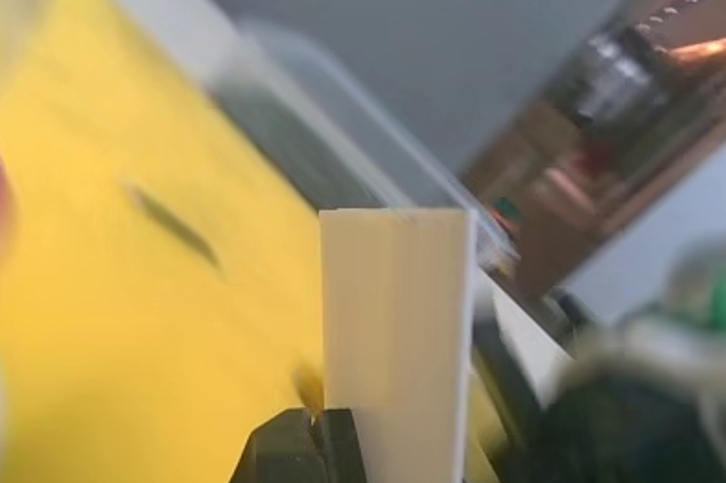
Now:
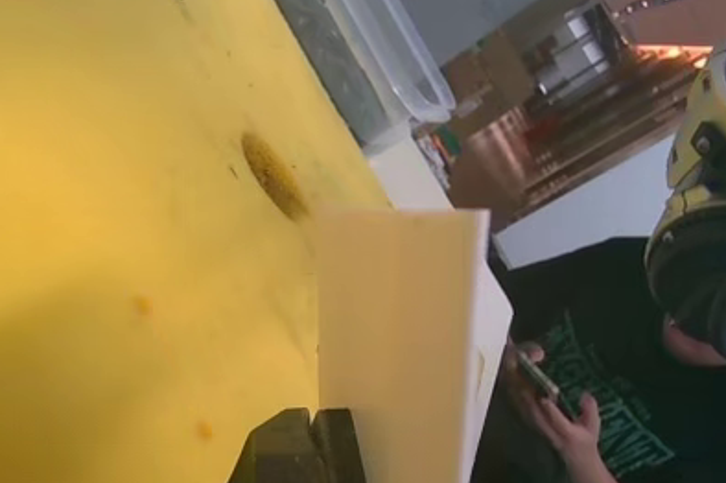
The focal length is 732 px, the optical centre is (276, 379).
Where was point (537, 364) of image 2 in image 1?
hidden
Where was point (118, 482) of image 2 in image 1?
out of view
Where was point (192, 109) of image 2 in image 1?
[244, 373]
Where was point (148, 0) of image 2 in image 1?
[184, 277]
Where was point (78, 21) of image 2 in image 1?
[125, 342]
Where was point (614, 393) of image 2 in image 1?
out of view
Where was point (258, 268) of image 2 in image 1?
out of view
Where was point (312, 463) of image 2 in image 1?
on the gripper
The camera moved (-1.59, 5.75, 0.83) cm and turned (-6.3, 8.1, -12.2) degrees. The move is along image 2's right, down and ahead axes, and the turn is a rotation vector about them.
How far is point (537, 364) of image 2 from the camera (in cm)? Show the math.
Match in image 1: hidden, so can't triangulate
Estimated depth ≈ 108.8 cm
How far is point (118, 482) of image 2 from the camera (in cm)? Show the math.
Match in image 1: out of view, so can't triangulate
Estimated depth ≈ 15.3 cm
